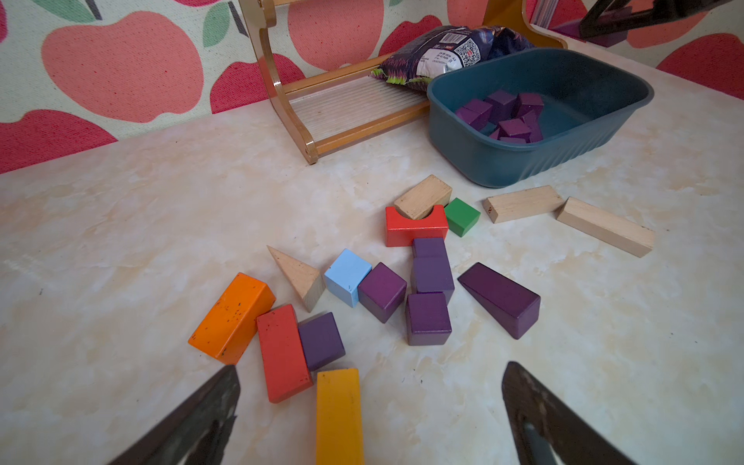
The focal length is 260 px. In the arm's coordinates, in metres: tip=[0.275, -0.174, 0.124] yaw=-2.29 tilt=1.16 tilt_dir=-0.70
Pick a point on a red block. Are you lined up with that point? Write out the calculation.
Red block: pixel (285, 367)
Going straight down, the gripper lands at: (373, 413)
Offset right in the image ≈ -0.064 m
Offset up in the image ≈ 0.025 m
Image right, in the arm's axes = (cos(yaw), sin(yaw)) = (cos(-2.29), sin(-2.29)) = (-0.659, -0.752)
Image up, in the arm's axes = (-sin(yaw), cos(yaw)) = (0.752, -0.659)
Move = offset right · image right + offset up · image up = -0.064 · (-0.659, -0.752) + 0.025 · (0.752, -0.659) = (0.061, 0.032) m
Goal = tip + move = (0.275, -0.174) + (0.061, 0.032) = (0.336, -0.142) m
Length of the move = √(0.061² + 0.032²) = 0.069 m
Lined up (within 0.02 m)? 0.069 ≥ 0.02, so no
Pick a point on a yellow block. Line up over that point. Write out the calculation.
Yellow block: pixel (339, 440)
Going straight down, the gripper lands at: (373, 413)
Offset right in the image ≈ -0.021 m
Offset up in the image ≈ -0.014 m
Image right, in the arm's axes = (cos(yaw), sin(yaw)) = (cos(-2.29), sin(-2.29)) = (-0.659, -0.752)
Image up, in the arm's axes = (-sin(yaw), cos(yaw)) = (0.752, -0.659)
Move = offset right · image right + offset up · image up = -0.021 · (-0.659, -0.752) + (-0.014) · (0.752, -0.659) = (0.003, 0.025) m
Goal = tip + move = (0.275, -0.174) + (0.003, 0.025) = (0.278, -0.149) m
Length of the move = √(0.003² + 0.025²) = 0.025 m
Lined up before moving (within 0.02 m)? 0.025 ≥ 0.02, so no
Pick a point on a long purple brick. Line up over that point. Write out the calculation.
Long purple brick: pixel (505, 297)
Going straight down, the gripper lands at: (373, 413)
Offset right in the image ≈ 0.109 m
Offset up in the image ≈ 0.071 m
Image right, in the arm's axes = (cos(yaw), sin(yaw)) = (cos(-2.29), sin(-2.29)) = (-0.659, -0.752)
Image up, in the arm's axes = (-sin(yaw), cos(yaw)) = (0.752, -0.659)
Move = offset right · image right + offset up · image up = 0.109 · (-0.659, -0.752) + 0.071 · (0.752, -0.659) = (-0.018, -0.129) m
Goal = tip + move = (0.275, -0.174) + (-0.018, -0.129) = (0.257, -0.303) m
Length of the move = √((-0.018)² + (-0.129)²) = 0.130 m
Lined up before moving (within 0.02 m)? 0.130 ≥ 0.02, so no
